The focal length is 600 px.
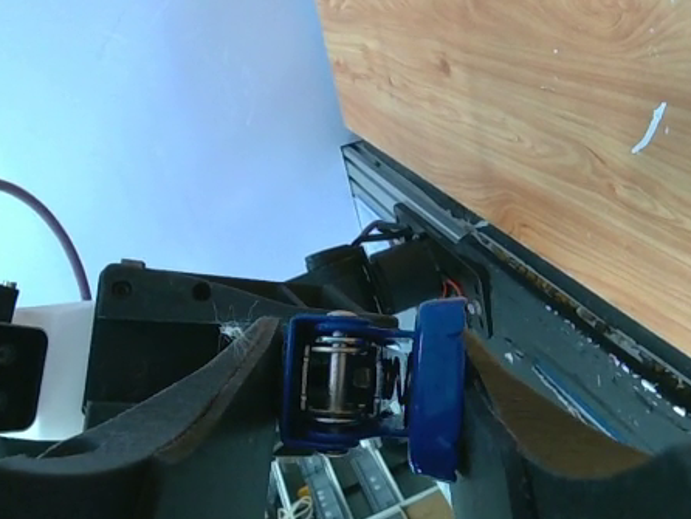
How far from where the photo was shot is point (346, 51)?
0.67 m

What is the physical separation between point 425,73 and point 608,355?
0.26 m

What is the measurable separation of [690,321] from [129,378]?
25.2cm

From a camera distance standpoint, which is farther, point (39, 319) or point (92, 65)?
point (92, 65)

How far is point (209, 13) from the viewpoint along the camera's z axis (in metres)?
0.73

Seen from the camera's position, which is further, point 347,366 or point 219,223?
point 219,223

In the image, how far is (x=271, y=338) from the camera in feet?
0.43

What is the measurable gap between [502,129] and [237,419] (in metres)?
0.33

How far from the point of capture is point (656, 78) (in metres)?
0.24

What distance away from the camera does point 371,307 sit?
544 millimetres

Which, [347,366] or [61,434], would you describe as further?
[61,434]

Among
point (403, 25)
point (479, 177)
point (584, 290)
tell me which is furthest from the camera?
point (403, 25)

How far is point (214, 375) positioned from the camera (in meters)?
0.11

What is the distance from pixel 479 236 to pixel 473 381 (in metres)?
0.41

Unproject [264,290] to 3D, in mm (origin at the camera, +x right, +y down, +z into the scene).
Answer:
(-36, 14, 277)

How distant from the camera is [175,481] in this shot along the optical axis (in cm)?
7.5

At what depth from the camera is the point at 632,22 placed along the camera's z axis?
24.6 centimetres

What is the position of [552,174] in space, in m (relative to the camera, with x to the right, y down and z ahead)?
(0.123, -0.051, 0.349)

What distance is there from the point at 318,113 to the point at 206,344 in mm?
604

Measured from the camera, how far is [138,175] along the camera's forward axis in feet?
2.56

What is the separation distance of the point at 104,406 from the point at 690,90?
0.26m

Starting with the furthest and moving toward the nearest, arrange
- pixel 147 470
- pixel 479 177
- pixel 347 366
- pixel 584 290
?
1. pixel 479 177
2. pixel 584 290
3. pixel 347 366
4. pixel 147 470

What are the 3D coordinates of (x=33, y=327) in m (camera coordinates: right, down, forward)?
(-0.127, 0.028, 0.255)
